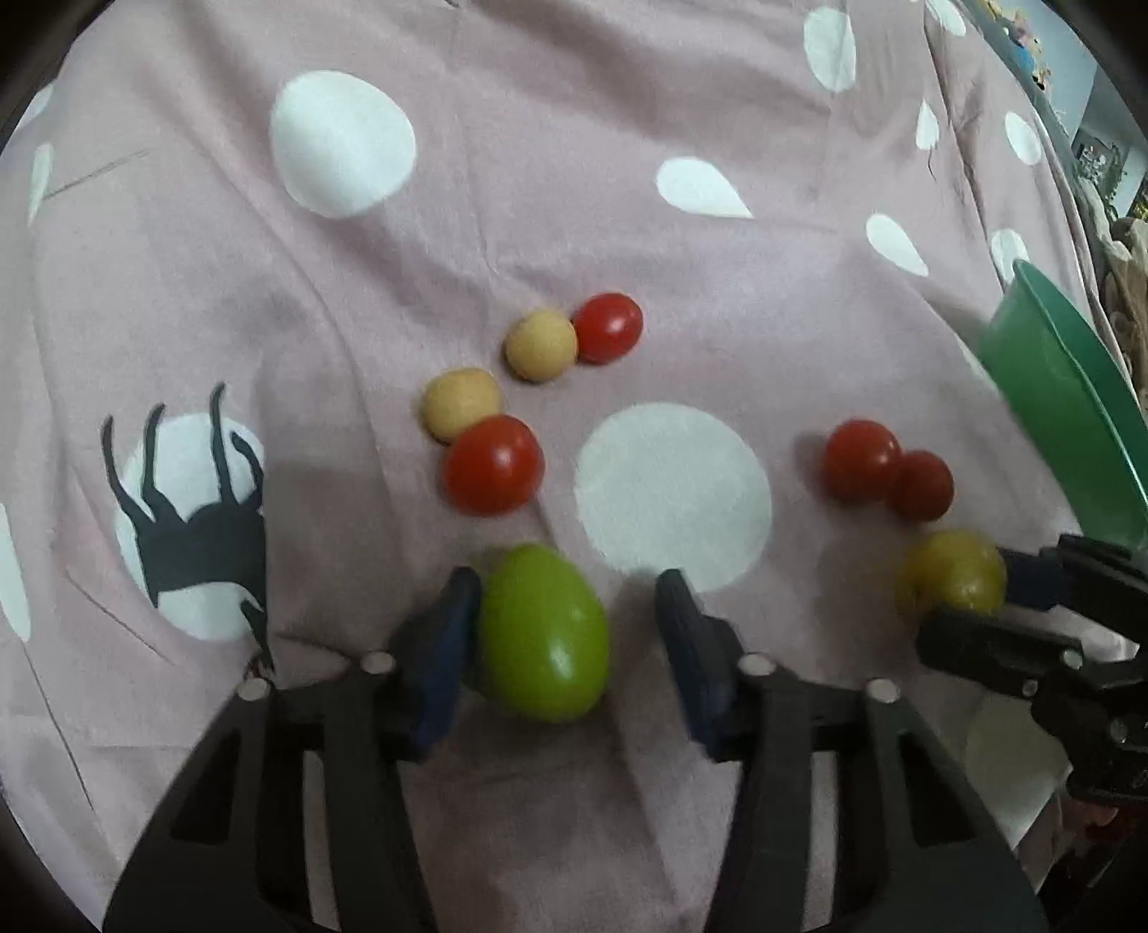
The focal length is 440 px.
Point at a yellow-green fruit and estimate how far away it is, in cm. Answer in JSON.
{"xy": [460, 396], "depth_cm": 13.4}
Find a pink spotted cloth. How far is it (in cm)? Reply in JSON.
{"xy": [305, 209], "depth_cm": 11.9}
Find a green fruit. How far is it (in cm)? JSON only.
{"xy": [544, 636], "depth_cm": 9.0}
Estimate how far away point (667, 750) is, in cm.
10.0
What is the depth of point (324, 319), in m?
0.111
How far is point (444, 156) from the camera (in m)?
0.140
